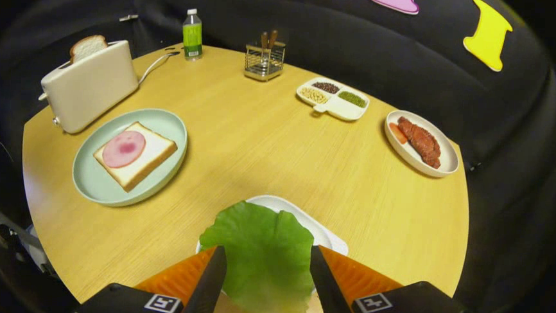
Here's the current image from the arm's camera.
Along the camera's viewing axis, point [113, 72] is 0.312 m out.
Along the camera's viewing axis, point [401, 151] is 0.343 m out.
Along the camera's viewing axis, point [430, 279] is 0.185 m out.
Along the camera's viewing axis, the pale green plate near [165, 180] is 0.238 m out.
